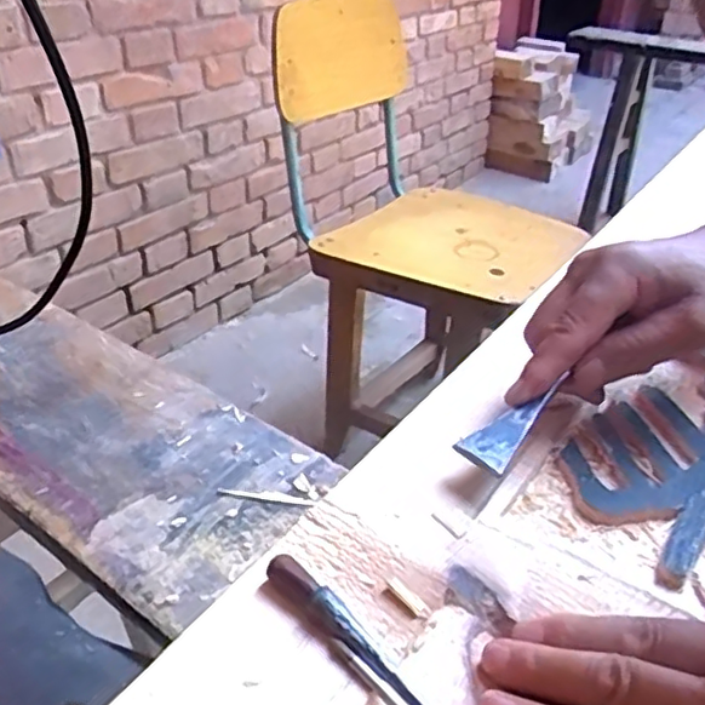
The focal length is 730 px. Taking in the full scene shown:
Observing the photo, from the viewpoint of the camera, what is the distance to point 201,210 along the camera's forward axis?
1501 millimetres

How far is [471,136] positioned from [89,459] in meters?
2.394

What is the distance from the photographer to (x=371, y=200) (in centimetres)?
211.2

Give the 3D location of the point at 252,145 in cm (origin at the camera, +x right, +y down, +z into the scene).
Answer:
(-22.4, -46.1, 159.6)

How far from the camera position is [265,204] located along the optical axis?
168.9cm

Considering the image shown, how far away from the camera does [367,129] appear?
1.962m

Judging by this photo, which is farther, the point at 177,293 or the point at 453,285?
the point at 177,293

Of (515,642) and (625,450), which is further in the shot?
(625,450)

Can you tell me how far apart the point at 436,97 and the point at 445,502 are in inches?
86.83

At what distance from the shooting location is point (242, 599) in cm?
32.6

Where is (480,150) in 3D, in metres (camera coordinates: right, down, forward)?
(0.477, -0.760, 2.729)

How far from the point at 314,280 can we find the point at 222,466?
4.696 ft

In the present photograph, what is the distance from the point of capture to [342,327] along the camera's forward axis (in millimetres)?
1154

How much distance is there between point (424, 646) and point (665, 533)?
0.145 meters

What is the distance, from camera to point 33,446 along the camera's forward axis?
464 millimetres

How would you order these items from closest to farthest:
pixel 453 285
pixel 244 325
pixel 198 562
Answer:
pixel 198 562 < pixel 453 285 < pixel 244 325

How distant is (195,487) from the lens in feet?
1.434

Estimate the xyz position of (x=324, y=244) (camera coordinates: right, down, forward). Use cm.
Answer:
(-4.5, -16.8, 111.7)

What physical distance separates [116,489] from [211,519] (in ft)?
0.202

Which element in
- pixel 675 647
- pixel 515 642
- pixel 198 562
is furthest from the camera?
pixel 198 562

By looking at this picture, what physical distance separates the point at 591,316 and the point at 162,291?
119.2 centimetres

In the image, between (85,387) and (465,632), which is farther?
(85,387)

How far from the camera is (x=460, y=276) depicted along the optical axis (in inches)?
42.23
